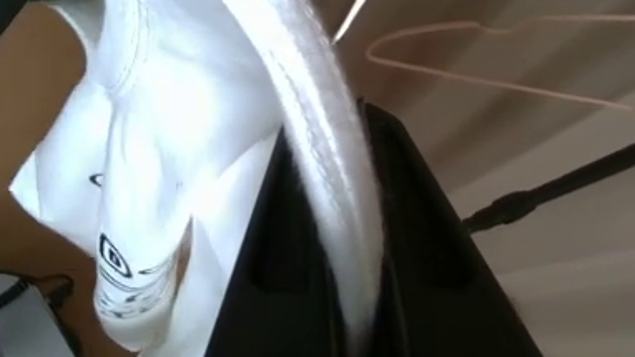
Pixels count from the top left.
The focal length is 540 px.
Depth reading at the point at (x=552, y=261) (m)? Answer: ~1.08 m
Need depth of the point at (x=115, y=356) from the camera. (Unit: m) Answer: ~1.19 m
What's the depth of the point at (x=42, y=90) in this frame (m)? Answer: ~1.32 m
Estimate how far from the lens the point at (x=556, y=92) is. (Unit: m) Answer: ~0.85 m
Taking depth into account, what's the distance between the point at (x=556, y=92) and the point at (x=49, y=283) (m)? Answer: ~0.96 m
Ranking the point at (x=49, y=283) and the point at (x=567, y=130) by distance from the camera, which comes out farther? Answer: the point at (x=49, y=283)
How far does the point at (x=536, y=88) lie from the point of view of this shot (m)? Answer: ~0.88 m
